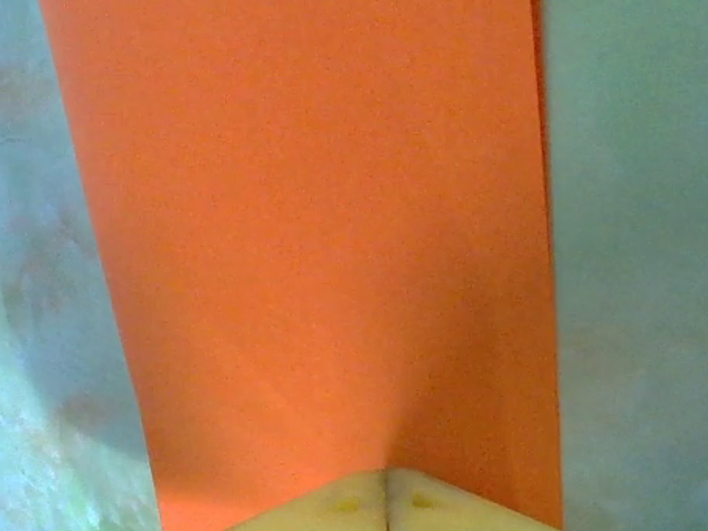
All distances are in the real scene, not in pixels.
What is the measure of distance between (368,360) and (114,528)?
0.127 metres

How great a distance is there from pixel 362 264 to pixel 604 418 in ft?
0.124

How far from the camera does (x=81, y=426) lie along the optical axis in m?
0.173

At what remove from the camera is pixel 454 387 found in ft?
0.270

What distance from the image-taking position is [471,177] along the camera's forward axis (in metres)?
0.073

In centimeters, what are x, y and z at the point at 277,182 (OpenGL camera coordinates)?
(-1.2, 1.3, -9.5)

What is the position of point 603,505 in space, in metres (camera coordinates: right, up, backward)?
(0.030, -0.029, -0.072)

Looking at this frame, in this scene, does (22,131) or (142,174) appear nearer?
(142,174)

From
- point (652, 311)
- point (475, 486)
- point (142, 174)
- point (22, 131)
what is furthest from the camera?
point (22, 131)

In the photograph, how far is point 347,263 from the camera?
89 millimetres

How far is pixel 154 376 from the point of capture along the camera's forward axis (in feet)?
0.445

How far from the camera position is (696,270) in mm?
59

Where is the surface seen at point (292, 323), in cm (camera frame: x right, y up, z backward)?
(-1.0, -1.0, -10.0)

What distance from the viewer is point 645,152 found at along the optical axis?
0.195 feet

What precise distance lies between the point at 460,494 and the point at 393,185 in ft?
0.138

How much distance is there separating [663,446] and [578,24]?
46mm

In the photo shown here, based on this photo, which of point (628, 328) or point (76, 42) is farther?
point (76, 42)

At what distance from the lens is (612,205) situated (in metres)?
0.063

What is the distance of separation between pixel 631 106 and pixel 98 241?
11.6cm

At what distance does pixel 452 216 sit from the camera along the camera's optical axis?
0.250 ft

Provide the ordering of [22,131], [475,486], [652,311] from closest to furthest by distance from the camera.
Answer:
[652,311] → [475,486] → [22,131]

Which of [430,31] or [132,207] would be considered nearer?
[430,31]
